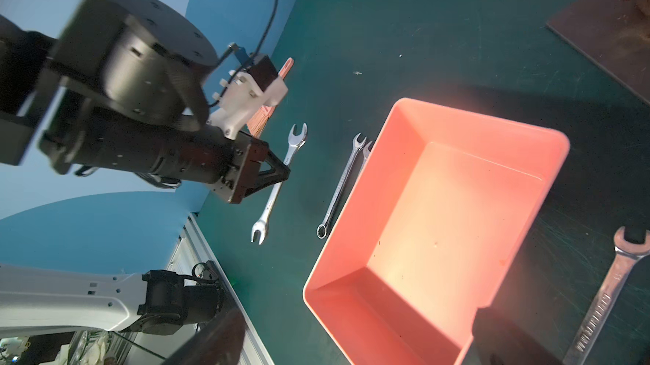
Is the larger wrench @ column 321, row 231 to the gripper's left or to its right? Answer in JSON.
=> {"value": "left"}
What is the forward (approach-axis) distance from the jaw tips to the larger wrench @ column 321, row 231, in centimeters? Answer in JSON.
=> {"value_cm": 26.3}
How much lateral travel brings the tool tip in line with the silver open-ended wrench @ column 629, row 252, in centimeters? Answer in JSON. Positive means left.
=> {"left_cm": -21.9}
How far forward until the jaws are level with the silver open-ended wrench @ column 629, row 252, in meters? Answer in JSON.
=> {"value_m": 0.093}
